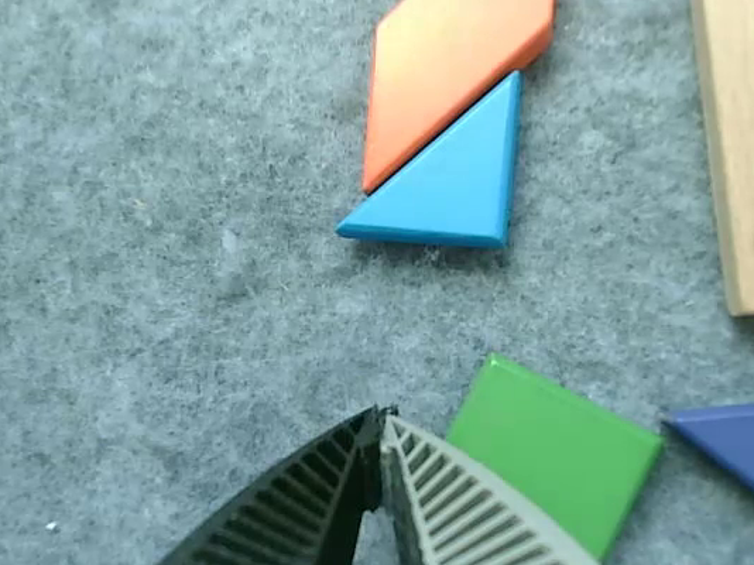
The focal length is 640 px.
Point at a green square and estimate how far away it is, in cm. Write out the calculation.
Location: (557, 452)
Opposite edges: (459, 410), (634, 500)
Size in pixels = sqrt((634 - 459)^2 + (500 - 410)^2) = 197 px
Physical size: about 3.5 cm
Distance from the camera = focal length * physical size / size in pixels = 640 * 3.5 / 197 = 11.4 cm
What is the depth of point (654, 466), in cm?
12.4
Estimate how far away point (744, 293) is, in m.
0.115
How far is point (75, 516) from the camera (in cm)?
14.5
